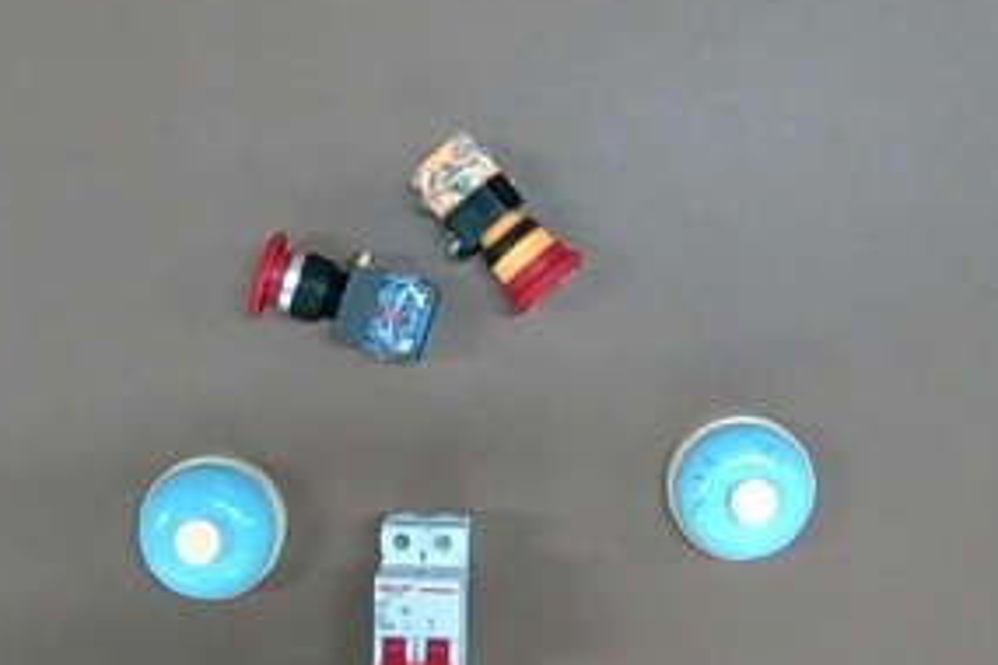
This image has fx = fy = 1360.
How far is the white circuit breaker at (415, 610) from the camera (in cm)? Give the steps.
Real size ~ 3.7 cm
Endpoints: (376, 610), (467, 610)
Apparent size = 467 - 376 = 91 px
Distance from the camera = focal length * real size / apparent size = 1360 * 3.7 / 91 = 55.3 cm
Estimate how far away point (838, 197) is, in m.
0.598
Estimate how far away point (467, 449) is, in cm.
60.7
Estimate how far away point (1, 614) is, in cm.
61.5
